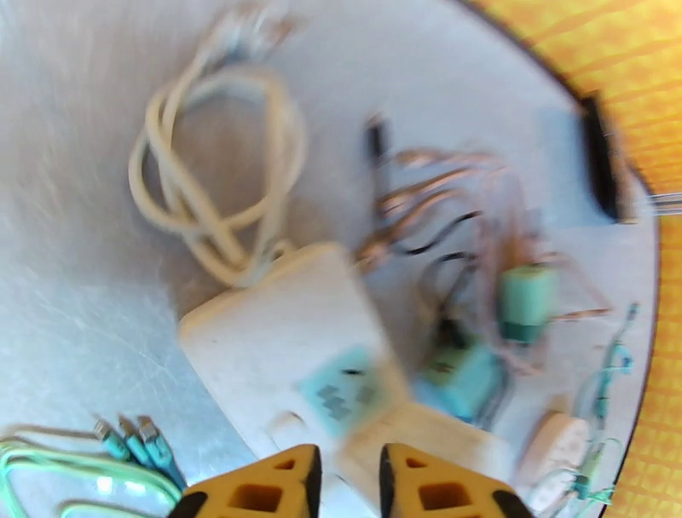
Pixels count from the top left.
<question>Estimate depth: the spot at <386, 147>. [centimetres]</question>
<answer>About 19.3 cm from the camera.</answer>
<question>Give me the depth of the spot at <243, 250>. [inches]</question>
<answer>6.3 in.</answer>
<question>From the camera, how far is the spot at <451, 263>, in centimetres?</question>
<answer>The spot at <451, 263> sits about 21.6 cm away.</answer>
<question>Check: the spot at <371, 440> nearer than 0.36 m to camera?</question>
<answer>yes</answer>
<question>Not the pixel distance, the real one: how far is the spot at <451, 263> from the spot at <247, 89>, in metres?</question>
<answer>It's about 0.155 m.</answer>
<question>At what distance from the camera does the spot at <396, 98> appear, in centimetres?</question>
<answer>Depth: 19.8 cm.</answer>
